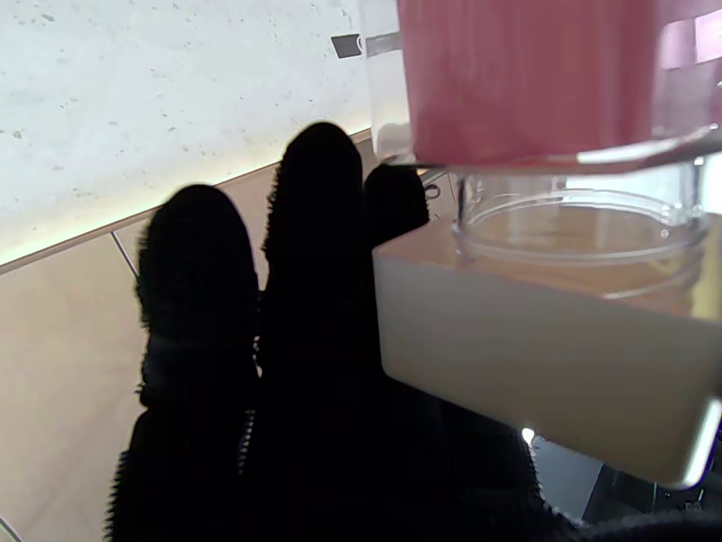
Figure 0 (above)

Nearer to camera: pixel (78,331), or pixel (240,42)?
pixel (78,331)
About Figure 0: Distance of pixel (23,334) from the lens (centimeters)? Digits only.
45.6
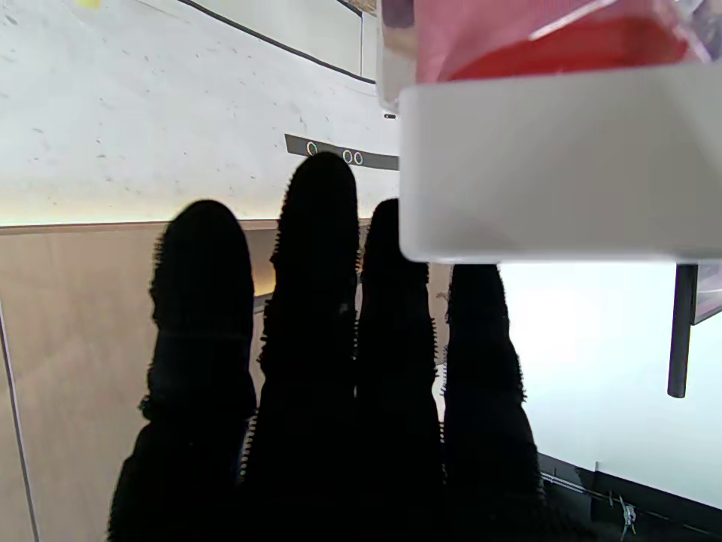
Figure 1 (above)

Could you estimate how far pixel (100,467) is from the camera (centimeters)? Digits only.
50.5
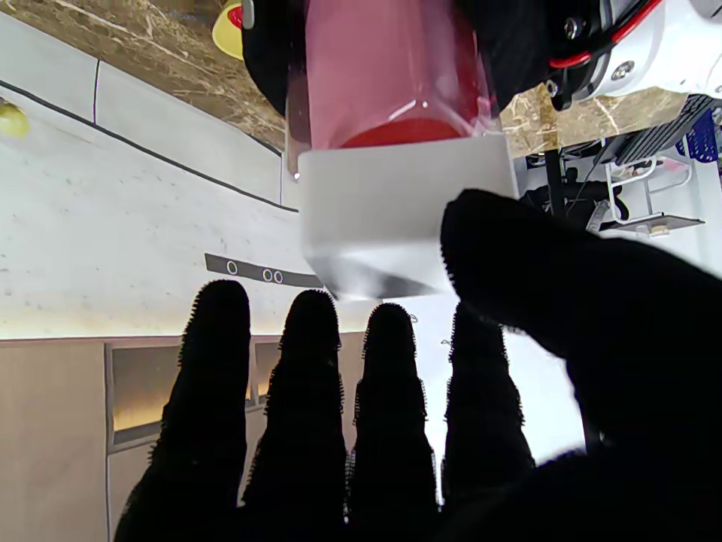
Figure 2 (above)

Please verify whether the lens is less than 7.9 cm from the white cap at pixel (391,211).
no
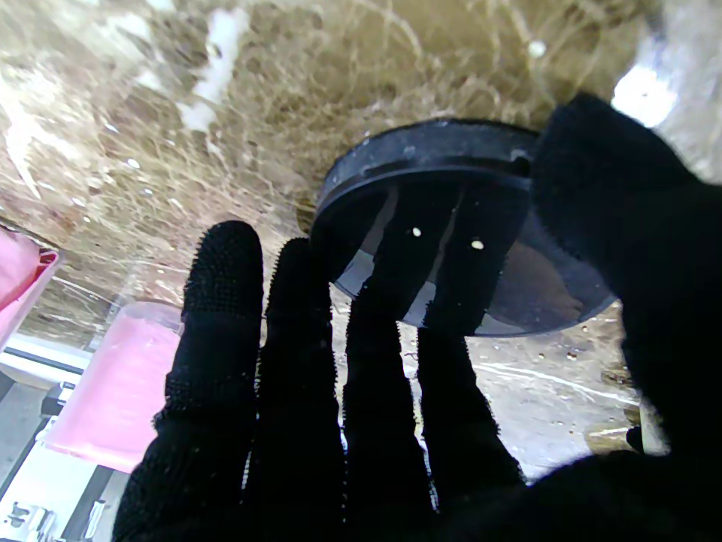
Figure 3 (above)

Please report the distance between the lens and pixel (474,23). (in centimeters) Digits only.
6.9
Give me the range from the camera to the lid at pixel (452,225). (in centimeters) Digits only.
11.3
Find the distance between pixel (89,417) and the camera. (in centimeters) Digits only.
20.6
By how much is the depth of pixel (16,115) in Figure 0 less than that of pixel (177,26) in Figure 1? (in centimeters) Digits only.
17.1
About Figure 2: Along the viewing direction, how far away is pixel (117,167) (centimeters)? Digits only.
68.4
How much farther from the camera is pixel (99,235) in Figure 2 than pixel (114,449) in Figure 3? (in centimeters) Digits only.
42.8
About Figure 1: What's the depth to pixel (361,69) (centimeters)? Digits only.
94.4
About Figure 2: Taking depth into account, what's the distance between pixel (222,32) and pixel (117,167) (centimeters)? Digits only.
35.2
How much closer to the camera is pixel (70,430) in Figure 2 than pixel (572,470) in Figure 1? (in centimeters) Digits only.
206.3
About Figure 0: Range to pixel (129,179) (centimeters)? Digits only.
50.8
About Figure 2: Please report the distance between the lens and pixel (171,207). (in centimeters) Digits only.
76.3
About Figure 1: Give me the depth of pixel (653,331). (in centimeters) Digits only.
200.3
